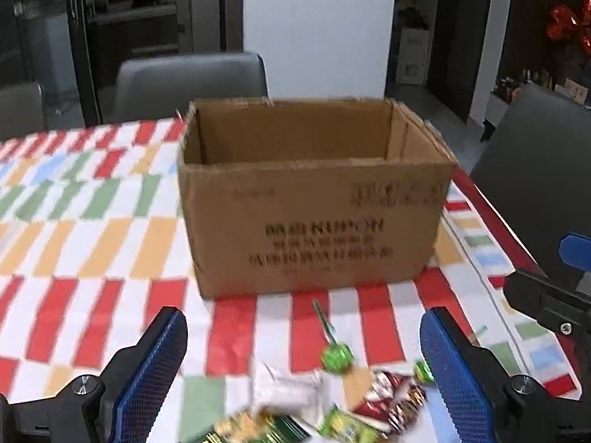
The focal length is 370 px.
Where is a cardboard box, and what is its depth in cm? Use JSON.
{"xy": [299, 195], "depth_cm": 28.1}
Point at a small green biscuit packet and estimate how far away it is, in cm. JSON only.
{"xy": [342, 426], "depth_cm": 23.7}
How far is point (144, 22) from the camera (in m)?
2.818
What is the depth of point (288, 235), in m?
0.305
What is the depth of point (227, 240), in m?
0.299
